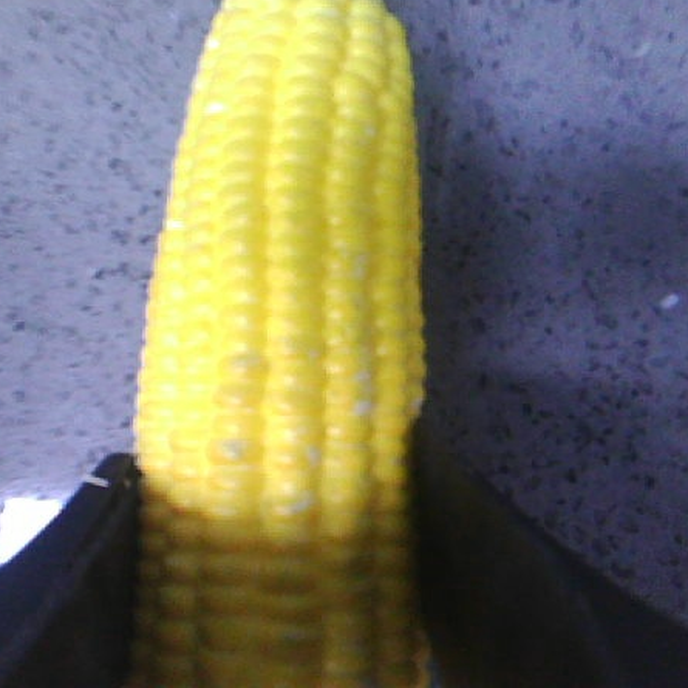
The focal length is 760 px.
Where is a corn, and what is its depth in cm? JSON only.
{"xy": [280, 382], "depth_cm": 10.2}
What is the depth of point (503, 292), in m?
0.16
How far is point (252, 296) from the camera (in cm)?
10.6
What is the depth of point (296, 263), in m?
0.11
